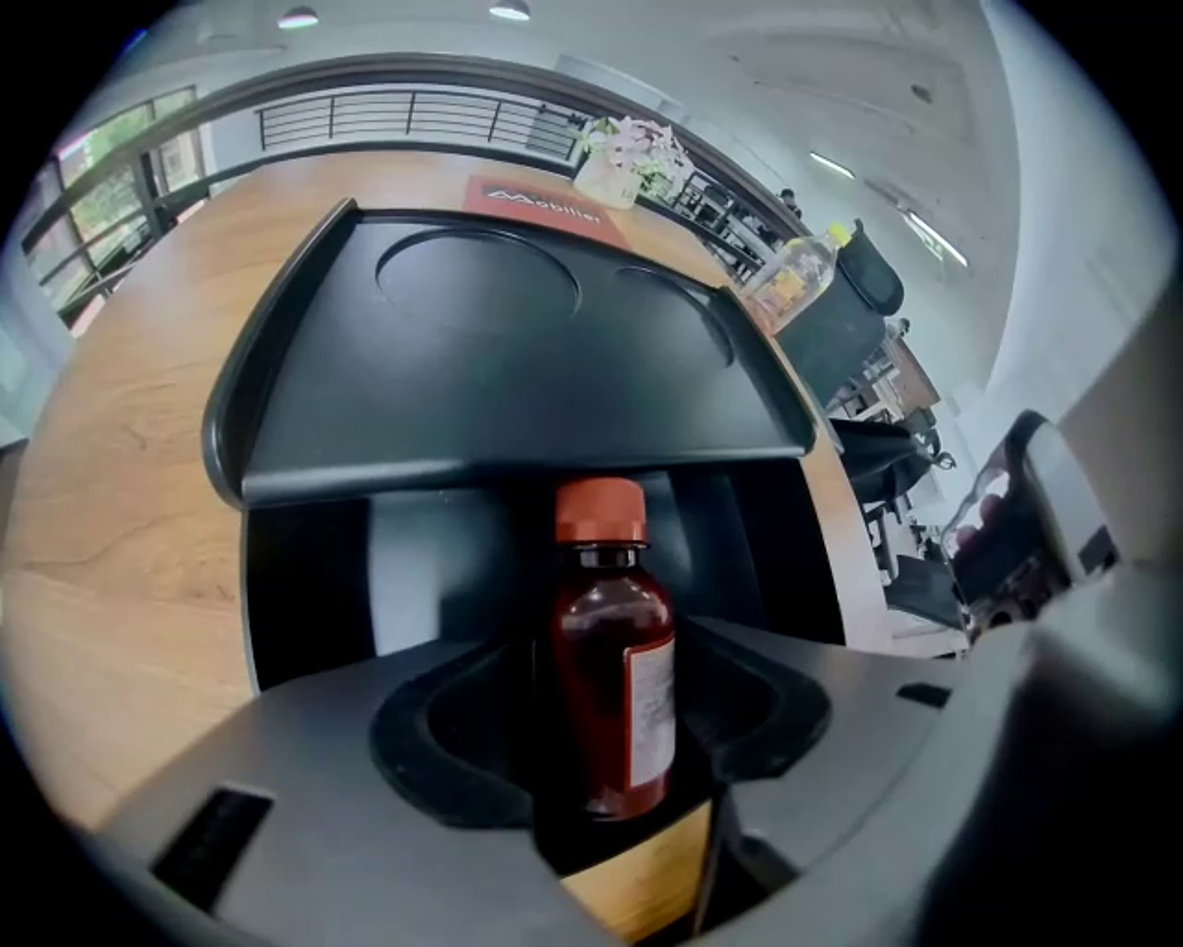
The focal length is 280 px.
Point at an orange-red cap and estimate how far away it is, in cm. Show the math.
Position in the image: (601, 511)
Edges: (555, 512), (644, 512)
Span in the image = 644 − 555 = 89 px
Actual span ≈ 2.7 cm
Depth = focal length × actual span ÷ span in the image = 280 × 2.7 ÷ 89 = 8.5 cm
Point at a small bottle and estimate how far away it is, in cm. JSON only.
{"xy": [612, 668], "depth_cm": 6.7}
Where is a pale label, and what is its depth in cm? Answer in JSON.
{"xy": [651, 714], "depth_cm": 6.6}
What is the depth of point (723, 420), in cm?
11.7
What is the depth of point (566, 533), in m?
0.08
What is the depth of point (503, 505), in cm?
12.4
